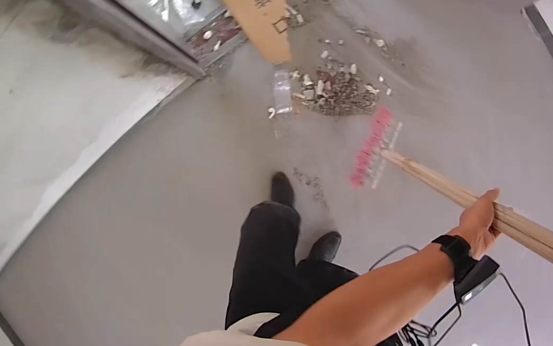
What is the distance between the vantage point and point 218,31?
1.230m

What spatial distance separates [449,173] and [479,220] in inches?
43.53

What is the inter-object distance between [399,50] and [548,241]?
1094mm

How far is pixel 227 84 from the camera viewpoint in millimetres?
1250

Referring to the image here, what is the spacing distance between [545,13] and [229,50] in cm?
148.4

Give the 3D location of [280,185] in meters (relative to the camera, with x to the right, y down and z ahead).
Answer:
(0.015, 0.046, 1.240)

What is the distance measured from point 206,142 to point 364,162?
0.615 meters

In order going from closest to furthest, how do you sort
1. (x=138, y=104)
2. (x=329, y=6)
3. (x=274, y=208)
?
1. (x=274, y=208)
2. (x=138, y=104)
3. (x=329, y=6)

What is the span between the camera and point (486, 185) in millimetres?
1419

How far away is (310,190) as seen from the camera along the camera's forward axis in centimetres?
128.3

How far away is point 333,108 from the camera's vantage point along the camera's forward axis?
1237mm

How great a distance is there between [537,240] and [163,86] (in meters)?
1.134

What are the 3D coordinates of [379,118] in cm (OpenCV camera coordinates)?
(37.7, -19.4, 114.0)

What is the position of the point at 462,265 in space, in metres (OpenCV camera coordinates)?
(0.241, 0.132, 0.371)

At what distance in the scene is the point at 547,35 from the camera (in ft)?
3.538

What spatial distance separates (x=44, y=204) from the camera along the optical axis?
1.148 metres

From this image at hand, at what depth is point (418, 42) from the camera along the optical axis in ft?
3.932

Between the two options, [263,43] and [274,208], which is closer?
[274,208]

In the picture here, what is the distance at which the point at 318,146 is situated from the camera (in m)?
1.249

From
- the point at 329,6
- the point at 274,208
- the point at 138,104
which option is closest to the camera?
the point at 274,208

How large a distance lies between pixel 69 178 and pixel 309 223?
993 millimetres
